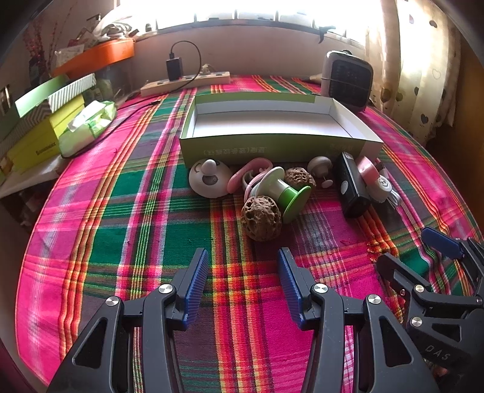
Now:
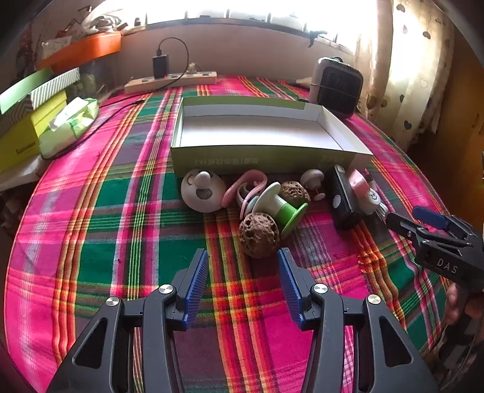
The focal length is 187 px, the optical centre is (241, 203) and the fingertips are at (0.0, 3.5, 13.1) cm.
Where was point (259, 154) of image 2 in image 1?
[266, 143]
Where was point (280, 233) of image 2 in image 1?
[282, 215]
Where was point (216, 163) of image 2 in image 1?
[224, 153]
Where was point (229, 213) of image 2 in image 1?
[235, 199]
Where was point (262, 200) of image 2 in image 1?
[264, 184]
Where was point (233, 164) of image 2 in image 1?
[241, 153]
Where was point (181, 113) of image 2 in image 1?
[194, 110]
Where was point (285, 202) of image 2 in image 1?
[288, 185]
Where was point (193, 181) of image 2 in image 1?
[200, 169]
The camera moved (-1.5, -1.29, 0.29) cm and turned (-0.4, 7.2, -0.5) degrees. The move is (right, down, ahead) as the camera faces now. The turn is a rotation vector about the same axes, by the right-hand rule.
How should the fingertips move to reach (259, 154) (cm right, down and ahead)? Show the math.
Same point in image 1: (266, 143)
Lens distortion: small
Corrected for the turn = (266, 143) rotated by (0.4, -7.2, 0.5) degrees = (243, 142)
Shift in x = 243 − 259 = -16 px
Pixels from centre = 243 − 241 = 2 px
Depth = (focal length × move right − pixels from centre × move ahead) / shift = (187 × (-1.5) − 2 × 0.29) / (-16) = (-280.5 − 0.58) / (-16) = -281.08 / (-16) = 17.6 cm
Right of the camera ≈ 1.8 cm
Down from the camera ≈ -4.8 cm
Offset = (right, down, depth) − fingertips = (1.8, -4.8, 17.6) − (0.0, 3.5, 13.1) = (1.8, -8.3, 4.5) cm
Between the fingers? no
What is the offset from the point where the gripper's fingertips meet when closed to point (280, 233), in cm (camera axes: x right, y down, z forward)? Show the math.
Same point in image 1: (282, 215)
Lens distortion: small
Corrected for the turn = (282, 215) rotated by (0.4, -7.2, 0.5) degrees = (258, 214)
Shift in x = 258 − 280 = -22 px
Pixels from centre = 258 − 241 = 17 px
Depth = (focal length × move right − pixels from centre × move ahead) / shift = (187 × (-1.5) − 17 × 0.29) / (-22) = (-280.5 − 4.93) / (-22) = -285.43 / (-22) = 13.0 cm
Right of the camera = (x − centre x) × depth / focal length = (280 − 241) × 13.0 / 187 = 2.7 cm
Down from the camera = (y − centre y) × depth / focal length = (233 − 203) × 13.0 / 187 = 2.1 cm
Offset = (right, down, depth) − fingertips = (2.7, 2.1, 13.0) − (0.0, 3.5, 13.1) = (2.7, -1.4, -0.1) cm
Between the fingers? maybe
